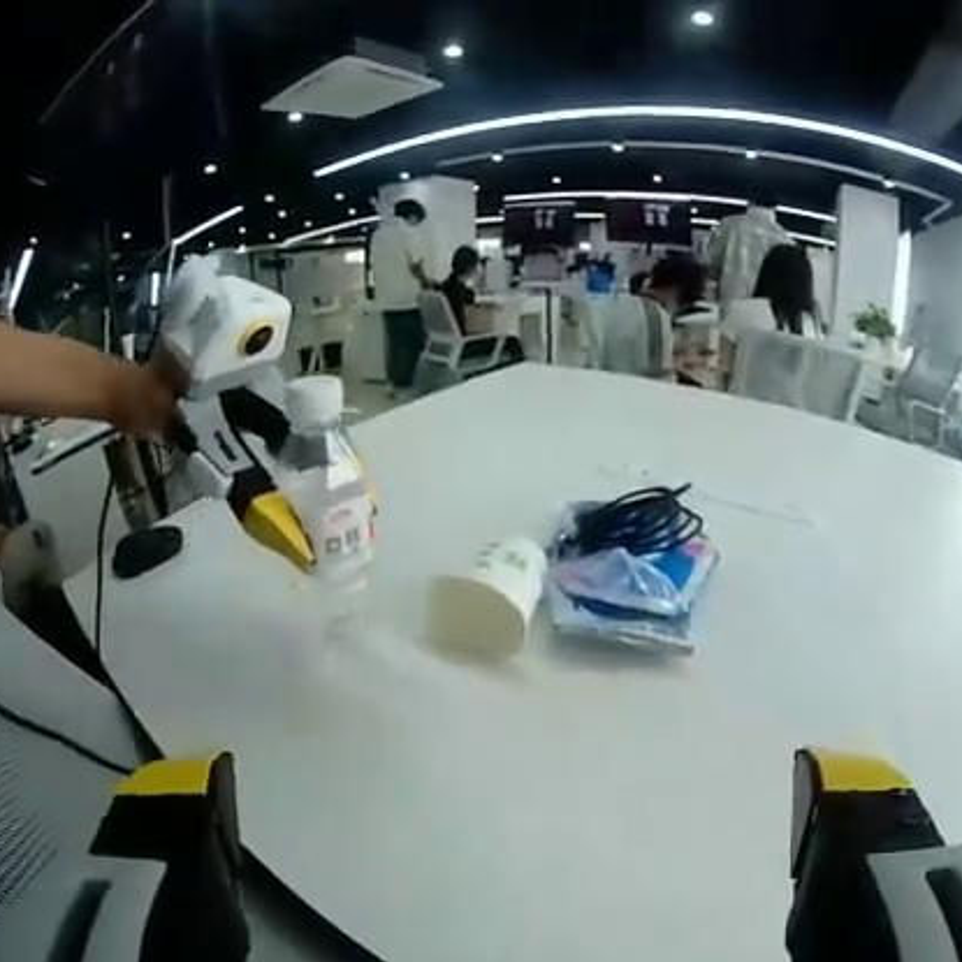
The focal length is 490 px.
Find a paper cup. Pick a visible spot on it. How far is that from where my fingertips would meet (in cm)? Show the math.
Where the fingertips would meet: pixel (551, 745), depth: about 12.8 cm
Paper cup: pixel (487, 594), depth: about 32.1 cm
Forward = object depth - fingertip depth = 32.1 - 12.8 = 19.3 cm
Right of the fingertips: about -2.6 cm
Down from the fingertips: about -2.3 cm
Distance = sqrt(forward^2 + right^2 + down^2) = sqrt(19.3^2 + (-2.6)^2 + (-2.3)^2) = 19.6 cm
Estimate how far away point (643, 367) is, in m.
1.87
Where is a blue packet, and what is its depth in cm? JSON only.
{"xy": [631, 587], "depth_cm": 36.2}
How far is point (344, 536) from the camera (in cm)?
26.8
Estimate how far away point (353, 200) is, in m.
4.74
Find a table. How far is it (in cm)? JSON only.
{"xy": [738, 768], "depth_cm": 25.0}
